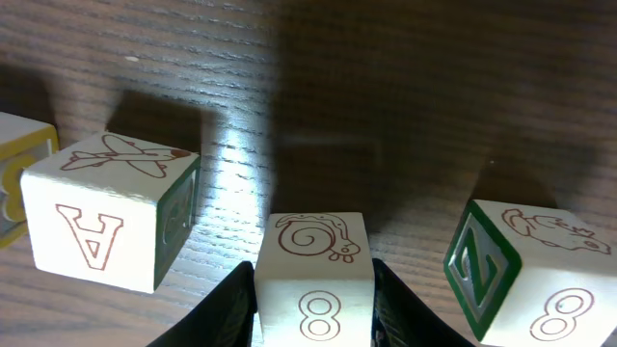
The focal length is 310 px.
If the image is read out row by row starting from the top, is the whitish block seen at (313,271) reached before the small whitish printed cube seen at (110,192)?
no
False or true: from the camera, it is false that the whitish block seen at (313,271) is right of the small whitish printed cube seen at (110,192)?
false
If someone behind the camera can't find the whitish block seen at (313,271), should I say check to the right or left of the small whitish printed cube seen at (110,192)?
right
